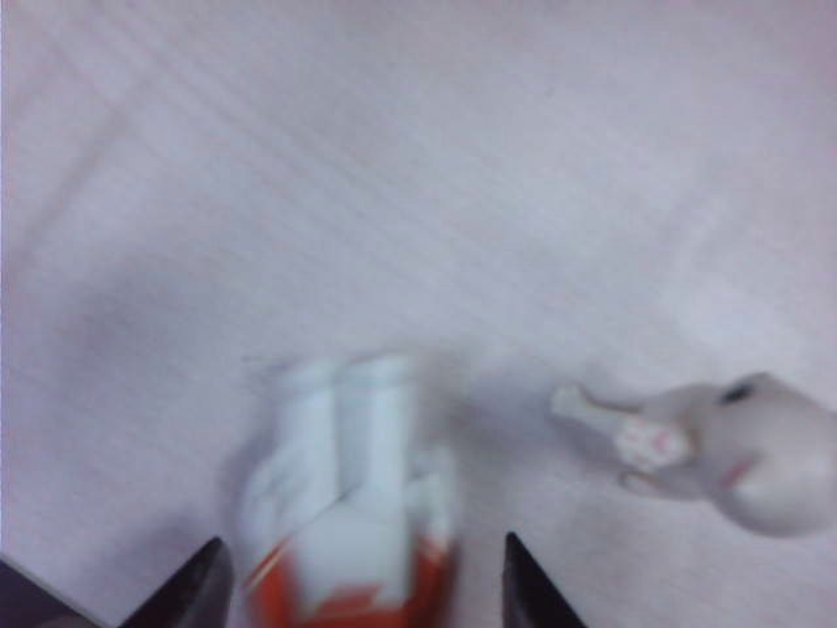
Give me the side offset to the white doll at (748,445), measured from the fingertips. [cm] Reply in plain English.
The lateral shift required before the jaws line up with the white doll at (748,445) is 4.6 cm to the right.
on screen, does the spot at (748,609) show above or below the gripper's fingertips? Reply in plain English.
In the photo, the spot at (748,609) is below the gripper's fingertips.
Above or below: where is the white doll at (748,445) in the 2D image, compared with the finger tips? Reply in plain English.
The white doll at (748,445) appears above the finger tips in the 2D image.
